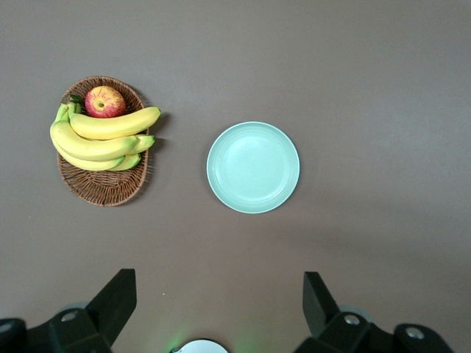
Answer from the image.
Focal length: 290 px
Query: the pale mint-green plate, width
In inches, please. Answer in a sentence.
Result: The true width of the pale mint-green plate is 7.9 inches.
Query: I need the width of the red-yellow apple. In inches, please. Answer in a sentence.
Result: From the image, the width of the red-yellow apple is estimated at 3.0 inches.
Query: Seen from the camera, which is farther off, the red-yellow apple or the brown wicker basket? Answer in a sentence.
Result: Measured from the camera, the farther of the red-yellow apple and the brown wicker basket is the brown wicker basket.
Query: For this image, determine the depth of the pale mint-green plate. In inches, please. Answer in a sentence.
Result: In camera coordinates, the pale mint-green plate has a depth of 24.9 inches.
